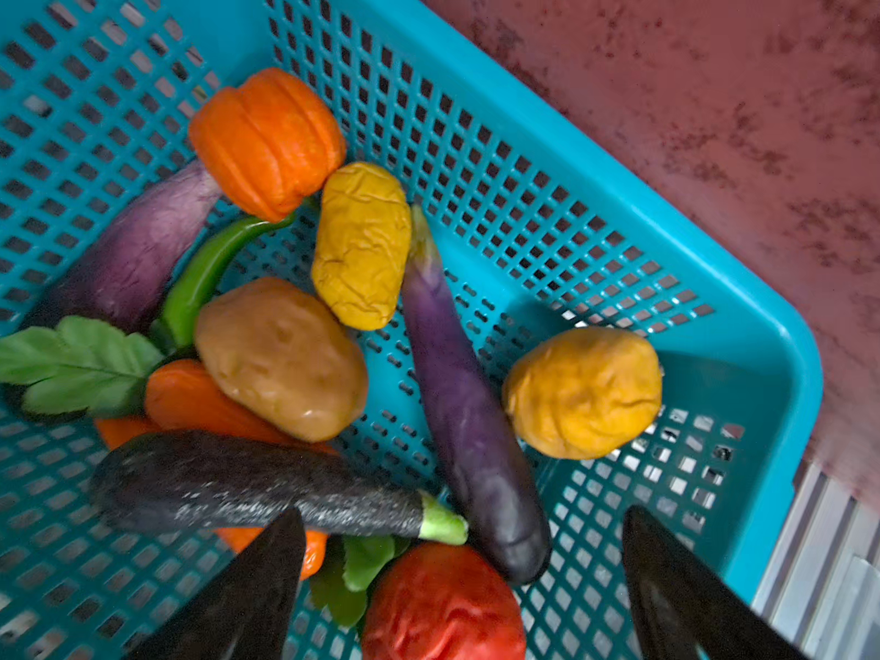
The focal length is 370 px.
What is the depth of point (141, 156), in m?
0.19
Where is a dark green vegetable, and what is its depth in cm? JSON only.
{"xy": [180, 479], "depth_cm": 14.7}
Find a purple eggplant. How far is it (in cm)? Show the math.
Position in the image: (480, 455)
Edge pixels: (424, 412), (490, 386)
Span in the image = sqrt((490 - 424)**2 + (412 - 386)**2) = 71 px
Real span ~ 3.7 cm
Depth = focal length * real span / span in the image = 370 * 3.7 / 71 = 19.3 cm
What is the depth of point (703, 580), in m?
0.07
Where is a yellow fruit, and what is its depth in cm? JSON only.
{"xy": [583, 388], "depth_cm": 18.8}
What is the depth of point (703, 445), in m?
0.18
